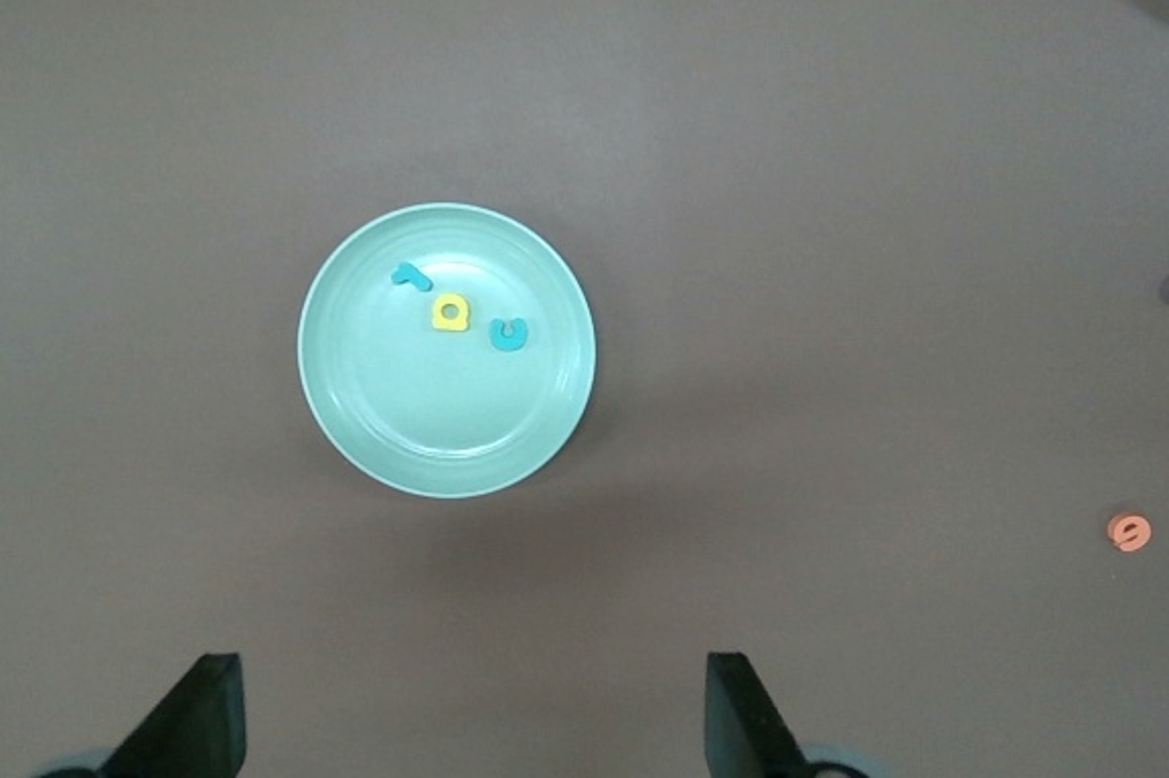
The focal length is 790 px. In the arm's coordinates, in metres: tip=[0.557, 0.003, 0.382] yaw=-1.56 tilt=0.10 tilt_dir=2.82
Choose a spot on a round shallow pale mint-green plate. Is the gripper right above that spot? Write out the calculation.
Round shallow pale mint-green plate: at (442, 414)
Going straight down, the gripper lands at: (529, 365)
Error right in the picture ≈ -0.061 m
Error up in the picture ≈ -0.033 m
Picture right, in the arm's axes = (cos(yaw), sin(yaw)) = (cos(-1.56), sin(-1.56)) = (0.011, -1.000)
Picture up, in the arm's axes = (-sin(yaw), cos(yaw)) = (1.000, 0.011)
Move = error right * picture right + error up * picture up = -0.061 * (0.011, -1.000) + (-0.033) * (1.000, 0.011) = (-0.034, 0.061) m
Target = tip + move = (0.557, 0.003) + (-0.034, 0.061) = (0.523, 0.064) m
Length of the move = sqrt((-0.034)^2 + 0.061^2) = 0.070 m
Lined up (within 0.02 m)? 0.070 >= 0.02, so no
